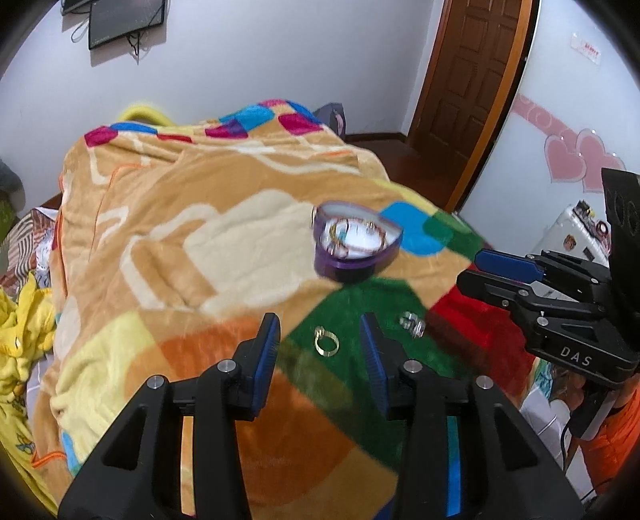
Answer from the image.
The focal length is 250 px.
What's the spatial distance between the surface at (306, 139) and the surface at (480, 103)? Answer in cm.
approx. 152.1 centimeters
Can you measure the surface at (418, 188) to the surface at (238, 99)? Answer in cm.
approx. 126.8 centimeters
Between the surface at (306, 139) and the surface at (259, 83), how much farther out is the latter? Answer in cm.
approx. 48.9 centimeters
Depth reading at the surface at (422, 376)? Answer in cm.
approx. 7.1 centimeters
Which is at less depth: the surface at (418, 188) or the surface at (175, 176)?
the surface at (175, 176)
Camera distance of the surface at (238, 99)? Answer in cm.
approx. 113.1 centimeters
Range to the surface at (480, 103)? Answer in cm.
approx. 120.9 centimeters
